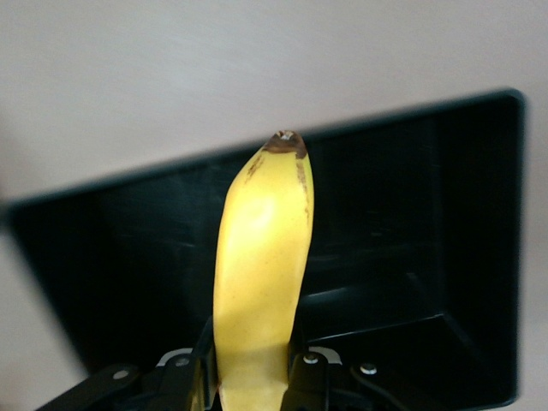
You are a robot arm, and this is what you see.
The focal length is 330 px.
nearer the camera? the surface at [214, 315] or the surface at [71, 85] It looks like the surface at [214, 315] is nearer.
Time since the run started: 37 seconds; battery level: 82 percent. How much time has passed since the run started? 37 seconds
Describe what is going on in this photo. A black gripper is holding a yellow banana upright in the view. Behind it is an empty-looking black bin resting on a plain, pale surface.
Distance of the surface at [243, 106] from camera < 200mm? no
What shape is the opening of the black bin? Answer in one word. Rectangular
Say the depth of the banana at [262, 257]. Somewhere near 125mm.
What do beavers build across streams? Beavers build dams across streams.
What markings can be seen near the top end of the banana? There are brown streaks and a dark brown tip near the top end of the banana.
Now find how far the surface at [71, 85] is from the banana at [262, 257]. The distance is about 249mm.
